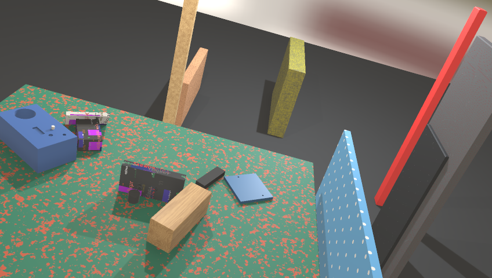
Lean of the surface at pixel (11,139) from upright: 0°
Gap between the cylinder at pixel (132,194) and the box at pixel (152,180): 0.6 cm
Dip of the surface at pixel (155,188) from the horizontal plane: 90°
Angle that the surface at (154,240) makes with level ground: 90°
